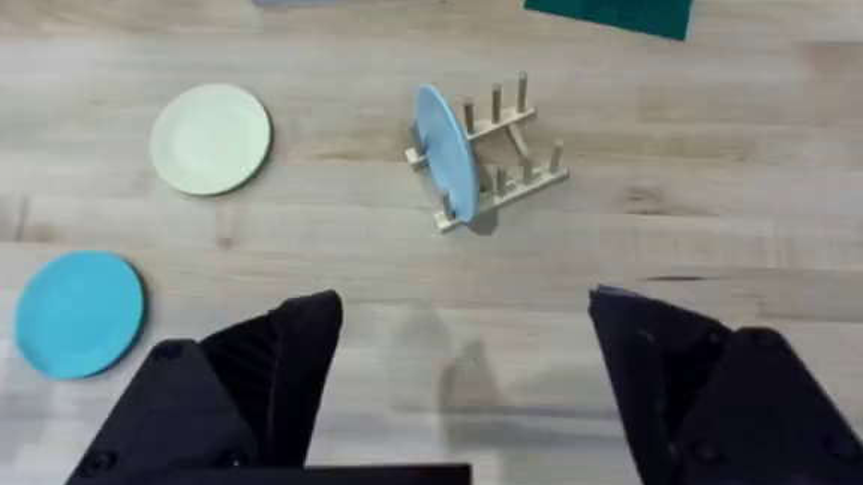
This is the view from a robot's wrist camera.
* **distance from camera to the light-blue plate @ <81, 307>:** 19.3 in
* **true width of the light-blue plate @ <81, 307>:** 4.7 in
